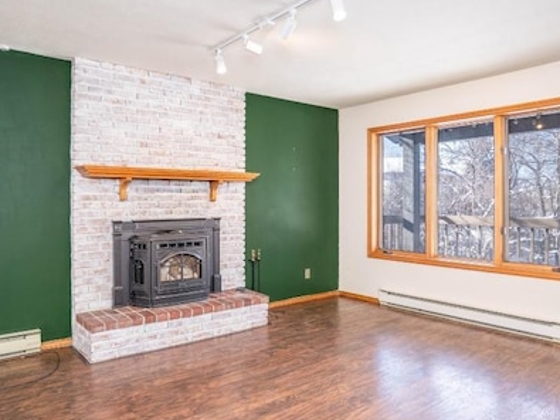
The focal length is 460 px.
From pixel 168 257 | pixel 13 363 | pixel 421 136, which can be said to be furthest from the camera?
pixel 421 136

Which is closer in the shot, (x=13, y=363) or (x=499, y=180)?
(x=13, y=363)

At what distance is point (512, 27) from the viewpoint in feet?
11.3

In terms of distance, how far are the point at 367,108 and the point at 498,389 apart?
3.96m

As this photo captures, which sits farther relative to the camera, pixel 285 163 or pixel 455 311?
pixel 285 163

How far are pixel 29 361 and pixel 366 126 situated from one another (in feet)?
15.2

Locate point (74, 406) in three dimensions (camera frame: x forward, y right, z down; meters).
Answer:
(2.88, -1.33, 1.27)

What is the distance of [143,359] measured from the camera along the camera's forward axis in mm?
3760

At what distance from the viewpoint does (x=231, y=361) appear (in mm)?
3712

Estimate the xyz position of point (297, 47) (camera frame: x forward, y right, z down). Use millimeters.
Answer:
(3878, 143, -1345)

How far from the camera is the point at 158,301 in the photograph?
4.27 metres

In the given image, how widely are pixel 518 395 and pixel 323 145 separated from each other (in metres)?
4.02

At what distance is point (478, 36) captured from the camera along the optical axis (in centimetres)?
362

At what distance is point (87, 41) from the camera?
376cm

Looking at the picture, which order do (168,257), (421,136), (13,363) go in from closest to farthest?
(13,363), (168,257), (421,136)

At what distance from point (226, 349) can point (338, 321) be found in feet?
4.85

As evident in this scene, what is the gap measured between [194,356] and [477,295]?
3.04 meters

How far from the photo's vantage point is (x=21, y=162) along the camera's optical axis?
397cm

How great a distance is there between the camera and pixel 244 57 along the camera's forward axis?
4.15 meters

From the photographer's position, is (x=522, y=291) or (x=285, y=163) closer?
(x=522, y=291)

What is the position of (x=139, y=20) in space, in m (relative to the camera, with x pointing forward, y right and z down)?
(3.31, -0.99, -1.34)

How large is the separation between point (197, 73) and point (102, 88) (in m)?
0.93

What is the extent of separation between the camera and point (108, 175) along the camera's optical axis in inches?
161
